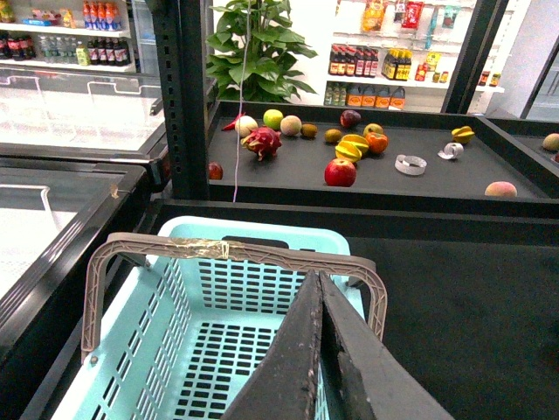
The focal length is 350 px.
measured depth of the basket near (254, 283) = 62 cm.
relative depth the spot at (491, 404) wrt the taped handle near (228, 249) = 23 cm.
the spot at (301, 262) distance from lens = 33 cm.
estimated depth of the spot at (363, 271) = 33 cm.
